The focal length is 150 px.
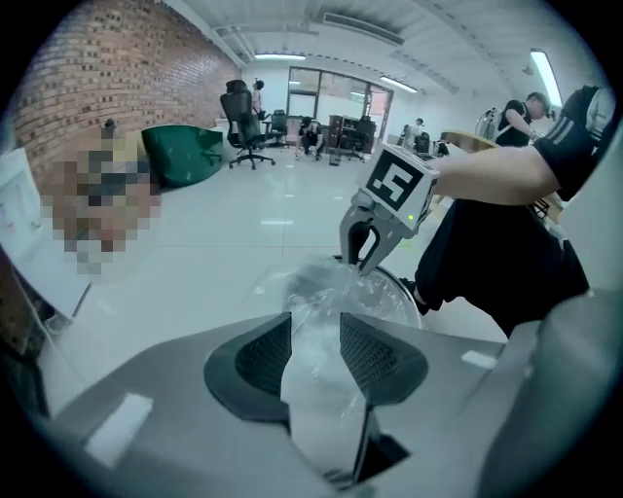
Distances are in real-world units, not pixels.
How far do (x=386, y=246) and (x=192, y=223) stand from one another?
1.093m

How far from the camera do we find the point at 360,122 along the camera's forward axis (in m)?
2.930

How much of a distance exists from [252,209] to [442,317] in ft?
4.203

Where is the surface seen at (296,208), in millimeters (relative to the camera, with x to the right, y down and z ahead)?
(-129, -263, 1065)

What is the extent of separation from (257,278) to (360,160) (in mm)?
3789

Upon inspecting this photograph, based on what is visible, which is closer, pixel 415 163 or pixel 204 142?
pixel 415 163

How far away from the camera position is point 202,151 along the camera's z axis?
125.6 cm

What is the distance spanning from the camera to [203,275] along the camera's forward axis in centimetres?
54.8

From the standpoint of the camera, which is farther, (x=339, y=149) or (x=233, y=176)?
(x=339, y=149)

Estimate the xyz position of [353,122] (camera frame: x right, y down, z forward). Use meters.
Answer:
(1.022, -3.140, 3.065)

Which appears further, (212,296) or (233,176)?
(233,176)

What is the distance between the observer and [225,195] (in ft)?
3.693

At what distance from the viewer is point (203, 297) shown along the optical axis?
0.479m

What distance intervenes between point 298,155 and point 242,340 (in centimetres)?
335.0

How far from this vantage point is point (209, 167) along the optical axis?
147.1 centimetres

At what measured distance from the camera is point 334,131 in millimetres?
3162

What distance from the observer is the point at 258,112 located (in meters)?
2.464
